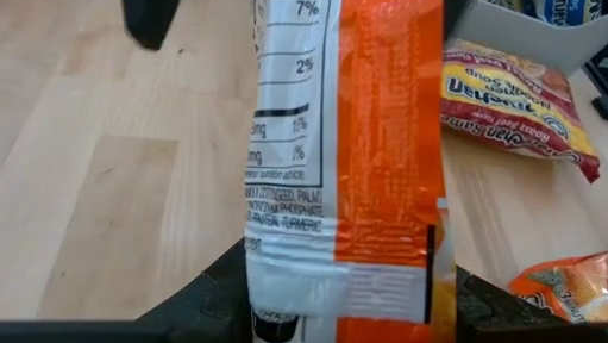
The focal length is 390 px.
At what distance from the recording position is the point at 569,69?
0.340 meters

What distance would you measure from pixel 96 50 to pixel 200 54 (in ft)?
0.247

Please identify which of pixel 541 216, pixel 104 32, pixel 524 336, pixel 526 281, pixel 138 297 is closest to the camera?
pixel 524 336

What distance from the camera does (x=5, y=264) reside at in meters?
0.178

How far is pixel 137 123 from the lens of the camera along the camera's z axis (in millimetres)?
246

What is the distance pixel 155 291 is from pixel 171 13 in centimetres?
14.1

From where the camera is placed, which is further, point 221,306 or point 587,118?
point 587,118

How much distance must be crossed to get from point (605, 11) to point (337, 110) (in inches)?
16.45

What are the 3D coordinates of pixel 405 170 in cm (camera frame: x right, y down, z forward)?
(1.6, 0.0, 6.2)

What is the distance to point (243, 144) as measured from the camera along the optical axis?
0.829 feet

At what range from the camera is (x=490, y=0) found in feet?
1.080

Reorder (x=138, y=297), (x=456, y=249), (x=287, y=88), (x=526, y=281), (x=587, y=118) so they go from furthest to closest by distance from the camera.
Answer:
(x=587, y=118) → (x=456, y=249) → (x=526, y=281) → (x=138, y=297) → (x=287, y=88)

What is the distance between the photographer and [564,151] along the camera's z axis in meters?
0.263

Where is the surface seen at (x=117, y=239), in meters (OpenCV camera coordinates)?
(-0.098, 0.036, 0.197)

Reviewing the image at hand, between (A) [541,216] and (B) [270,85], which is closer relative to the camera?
(B) [270,85]

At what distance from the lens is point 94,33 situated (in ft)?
0.959

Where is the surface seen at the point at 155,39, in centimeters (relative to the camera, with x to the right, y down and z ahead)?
(-3.3, -2.9, 8.5)

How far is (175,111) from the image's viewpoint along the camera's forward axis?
0.259 metres

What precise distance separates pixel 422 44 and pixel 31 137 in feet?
0.799

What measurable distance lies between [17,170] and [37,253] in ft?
0.184

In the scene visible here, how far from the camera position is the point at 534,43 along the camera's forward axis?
325 millimetres

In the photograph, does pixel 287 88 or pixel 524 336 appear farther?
pixel 287 88
